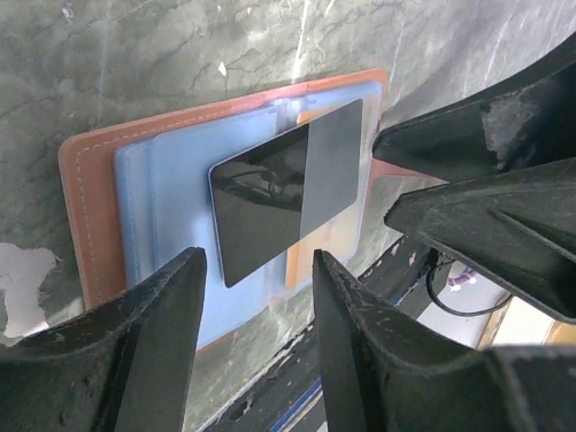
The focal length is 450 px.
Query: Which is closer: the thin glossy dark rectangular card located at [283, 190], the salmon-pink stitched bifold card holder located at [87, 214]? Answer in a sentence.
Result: Between the salmon-pink stitched bifold card holder located at [87, 214] and the thin glossy dark rectangular card located at [283, 190], the nearer to the camera turns out to be the salmon-pink stitched bifold card holder.
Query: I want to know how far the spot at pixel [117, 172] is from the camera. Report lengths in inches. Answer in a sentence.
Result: The spot at pixel [117, 172] appears at a camera distance of 4.9 inches.
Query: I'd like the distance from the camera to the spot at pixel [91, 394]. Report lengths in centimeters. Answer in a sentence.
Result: Along the camera's viewing axis, the spot at pixel [91, 394] is 5.5 centimeters out.
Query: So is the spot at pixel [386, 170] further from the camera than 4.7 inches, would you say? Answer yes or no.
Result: Yes.
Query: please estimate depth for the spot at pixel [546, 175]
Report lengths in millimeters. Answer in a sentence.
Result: The spot at pixel [546, 175] has a depth from the camera of 150 millimeters.
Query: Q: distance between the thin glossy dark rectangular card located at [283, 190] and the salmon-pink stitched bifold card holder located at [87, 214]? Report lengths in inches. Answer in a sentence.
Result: As the crow flies, the thin glossy dark rectangular card located at [283, 190] to the salmon-pink stitched bifold card holder located at [87, 214] is 3.1 inches.
